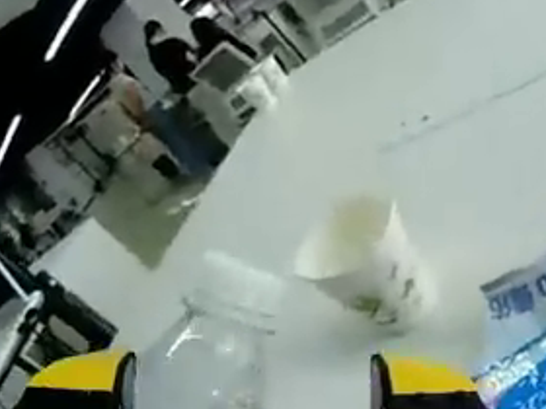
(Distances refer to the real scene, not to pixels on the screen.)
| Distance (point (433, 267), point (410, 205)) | 8.6 cm |
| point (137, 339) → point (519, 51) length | 62.5 cm |
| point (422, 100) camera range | 47.7 cm |
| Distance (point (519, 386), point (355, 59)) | 75.2 cm |
